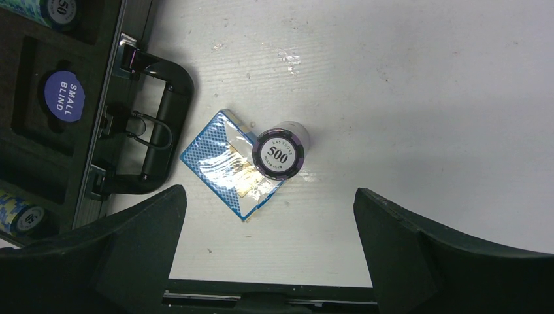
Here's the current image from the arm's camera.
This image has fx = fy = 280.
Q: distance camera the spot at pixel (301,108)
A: 271 mm
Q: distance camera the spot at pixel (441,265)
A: 72 mm
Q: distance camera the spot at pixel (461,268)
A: 65 mm
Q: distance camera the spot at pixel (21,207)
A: 273 mm
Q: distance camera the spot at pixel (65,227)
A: 277 mm
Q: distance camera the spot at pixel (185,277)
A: 330 mm
